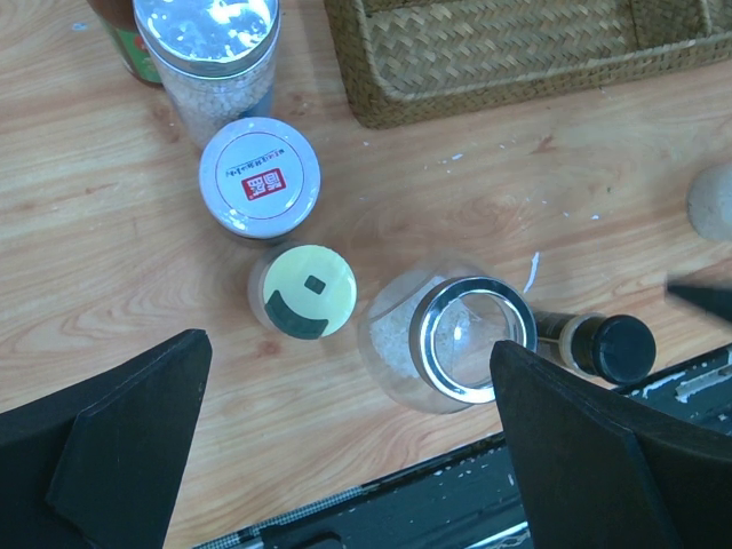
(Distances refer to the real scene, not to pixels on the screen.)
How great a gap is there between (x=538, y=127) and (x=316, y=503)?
1.080ft

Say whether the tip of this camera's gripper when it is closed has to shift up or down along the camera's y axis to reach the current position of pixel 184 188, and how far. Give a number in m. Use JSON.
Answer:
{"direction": "up", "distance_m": 0.079}

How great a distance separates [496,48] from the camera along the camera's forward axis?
0.382 m

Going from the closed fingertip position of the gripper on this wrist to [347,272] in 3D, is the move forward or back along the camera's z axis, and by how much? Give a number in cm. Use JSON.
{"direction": "forward", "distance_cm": 9.7}

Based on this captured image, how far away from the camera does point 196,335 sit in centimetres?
13.8

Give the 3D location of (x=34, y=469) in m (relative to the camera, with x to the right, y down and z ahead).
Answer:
(-0.047, 0.028, 0.068)

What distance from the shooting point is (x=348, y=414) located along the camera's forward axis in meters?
0.354

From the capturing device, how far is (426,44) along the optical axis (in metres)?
0.369

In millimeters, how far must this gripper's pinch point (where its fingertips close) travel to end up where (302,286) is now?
97

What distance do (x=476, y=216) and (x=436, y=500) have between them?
21.5 cm

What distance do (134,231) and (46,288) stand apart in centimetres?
6.6

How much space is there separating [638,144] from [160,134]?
372mm

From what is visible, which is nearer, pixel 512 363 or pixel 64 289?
pixel 512 363

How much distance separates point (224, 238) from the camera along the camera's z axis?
0.336 metres

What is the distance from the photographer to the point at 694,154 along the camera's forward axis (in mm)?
423

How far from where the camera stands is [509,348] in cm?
13.1

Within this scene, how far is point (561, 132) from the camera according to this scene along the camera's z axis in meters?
0.395

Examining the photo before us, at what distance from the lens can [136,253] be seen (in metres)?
0.323

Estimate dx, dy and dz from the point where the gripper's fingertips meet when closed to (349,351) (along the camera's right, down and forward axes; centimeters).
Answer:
(-0.7, 3.5, 20.6)

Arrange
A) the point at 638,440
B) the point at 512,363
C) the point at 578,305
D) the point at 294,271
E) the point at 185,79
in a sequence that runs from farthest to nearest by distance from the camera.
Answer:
the point at 578,305, the point at 294,271, the point at 185,79, the point at 512,363, the point at 638,440

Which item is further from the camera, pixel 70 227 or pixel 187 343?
pixel 70 227

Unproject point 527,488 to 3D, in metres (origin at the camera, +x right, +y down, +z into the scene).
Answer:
(0.038, 0.050, 0.116)

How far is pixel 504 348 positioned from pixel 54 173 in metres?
0.311

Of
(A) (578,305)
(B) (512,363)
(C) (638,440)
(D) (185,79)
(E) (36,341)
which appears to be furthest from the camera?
(A) (578,305)

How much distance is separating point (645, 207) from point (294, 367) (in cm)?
31.2

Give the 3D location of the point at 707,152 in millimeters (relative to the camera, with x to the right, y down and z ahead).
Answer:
(290, -103, 426)

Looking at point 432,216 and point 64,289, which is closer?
point 64,289
